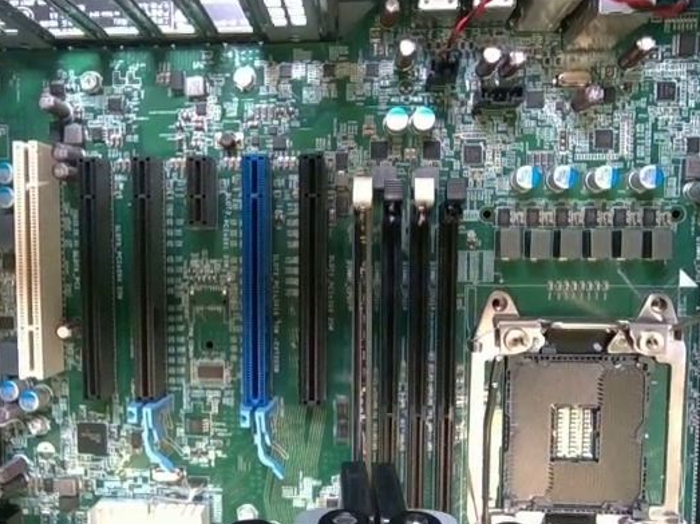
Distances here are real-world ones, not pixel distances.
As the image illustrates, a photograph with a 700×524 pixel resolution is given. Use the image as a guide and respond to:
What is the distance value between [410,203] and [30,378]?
16.1 centimetres

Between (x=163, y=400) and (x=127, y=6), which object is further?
(x=163, y=400)

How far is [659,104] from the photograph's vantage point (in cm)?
19.2

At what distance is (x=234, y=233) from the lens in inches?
7.75

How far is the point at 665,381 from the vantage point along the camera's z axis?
19.3 centimetres

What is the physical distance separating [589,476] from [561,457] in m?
0.012

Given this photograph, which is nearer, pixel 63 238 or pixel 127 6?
pixel 127 6

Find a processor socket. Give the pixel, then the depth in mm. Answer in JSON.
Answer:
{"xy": [569, 421], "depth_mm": 194}

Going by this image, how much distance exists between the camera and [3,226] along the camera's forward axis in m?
0.194

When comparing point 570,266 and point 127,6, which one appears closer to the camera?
point 127,6

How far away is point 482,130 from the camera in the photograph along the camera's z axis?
0.194 metres

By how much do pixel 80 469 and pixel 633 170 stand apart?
0.236m

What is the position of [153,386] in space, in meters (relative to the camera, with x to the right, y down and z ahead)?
(-0.073, 0.046, 0.189)

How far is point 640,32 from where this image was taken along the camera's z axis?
191 mm

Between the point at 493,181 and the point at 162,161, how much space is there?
0.402ft

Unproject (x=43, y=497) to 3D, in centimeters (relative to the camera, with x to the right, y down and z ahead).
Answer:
(-12.2, 9.4, 20.0)

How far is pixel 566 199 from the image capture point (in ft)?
0.633

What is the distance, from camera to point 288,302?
0.645 ft
